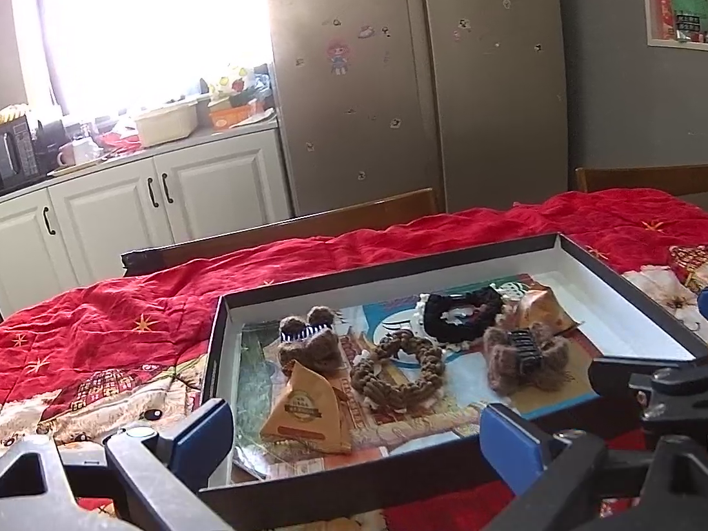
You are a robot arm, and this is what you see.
Q1. From this view, does the black scrunchie appear wider than 3 inches?
A: Yes
B: No
A1. B

Q2. For reaching the black scrunchie, does the tall refrigerator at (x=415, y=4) go up or down in the picture?
A: up
B: down
A2. B

Q3. Would getting the tall refrigerator to the black scrunchie involve moving it closer to the camera or farther from the camera?
A: closer
B: farther
A3. A

